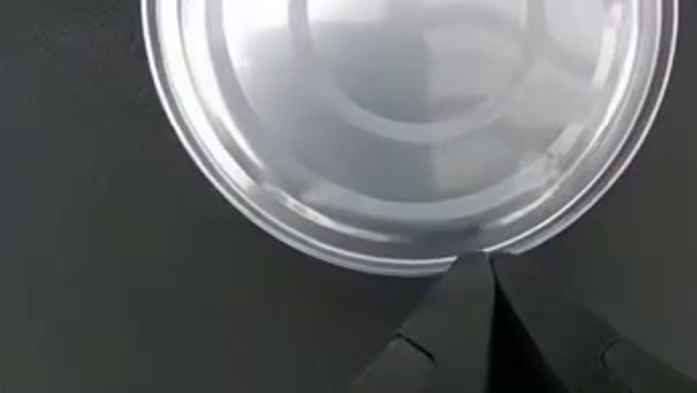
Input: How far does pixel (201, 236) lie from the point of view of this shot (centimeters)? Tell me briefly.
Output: It's about 14.2 centimetres away.
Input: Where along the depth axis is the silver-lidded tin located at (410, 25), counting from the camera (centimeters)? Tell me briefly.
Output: 12.9 centimetres, roughly.
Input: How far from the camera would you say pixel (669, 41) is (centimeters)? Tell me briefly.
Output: It's about 12.8 centimetres away.
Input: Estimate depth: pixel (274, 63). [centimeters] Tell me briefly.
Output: Estimated at 13.1 centimetres.
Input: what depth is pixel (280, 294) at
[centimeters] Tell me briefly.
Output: It's 14.3 centimetres away.
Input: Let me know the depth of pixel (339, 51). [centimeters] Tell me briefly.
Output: 13.0 centimetres or so.
